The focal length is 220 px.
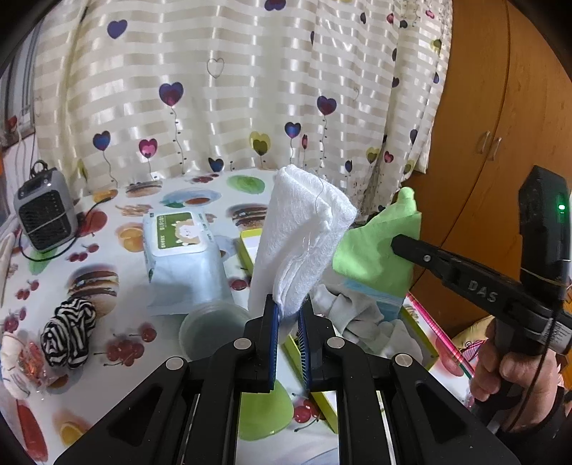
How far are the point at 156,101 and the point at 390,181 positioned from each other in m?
0.882

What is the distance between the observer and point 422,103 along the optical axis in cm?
59.9

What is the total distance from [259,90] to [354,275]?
0.521 m

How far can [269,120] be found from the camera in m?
0.535

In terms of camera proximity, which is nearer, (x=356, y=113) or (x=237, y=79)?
(x=237, y=79)

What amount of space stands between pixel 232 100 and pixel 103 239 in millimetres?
428

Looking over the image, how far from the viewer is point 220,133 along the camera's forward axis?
1.645 ft

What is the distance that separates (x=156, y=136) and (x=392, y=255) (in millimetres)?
546

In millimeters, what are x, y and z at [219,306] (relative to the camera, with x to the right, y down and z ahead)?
(-58, 56, 181)

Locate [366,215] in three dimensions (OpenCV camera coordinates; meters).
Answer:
(0.395, -0.135, 1.016)

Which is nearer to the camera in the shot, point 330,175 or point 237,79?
point 237,79

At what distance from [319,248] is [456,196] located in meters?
0.921

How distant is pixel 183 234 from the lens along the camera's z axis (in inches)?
9.20

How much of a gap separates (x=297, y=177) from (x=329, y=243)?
0.031 m

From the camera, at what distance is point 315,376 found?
0.066 metres

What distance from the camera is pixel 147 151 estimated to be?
1.376 ft

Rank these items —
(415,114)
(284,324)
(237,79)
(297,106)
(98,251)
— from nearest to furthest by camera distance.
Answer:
(284,324)
(98,251)
(237,79)
(297,106)
(415,114)

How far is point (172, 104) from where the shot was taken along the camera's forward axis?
0.411m

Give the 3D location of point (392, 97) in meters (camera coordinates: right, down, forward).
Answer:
(0.410, -0.558, 0.639)

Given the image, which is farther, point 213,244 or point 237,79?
point 237,79

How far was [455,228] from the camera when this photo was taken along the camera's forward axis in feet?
2.329

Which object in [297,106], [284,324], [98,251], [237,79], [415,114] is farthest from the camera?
[415,114]

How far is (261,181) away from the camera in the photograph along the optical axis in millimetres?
526
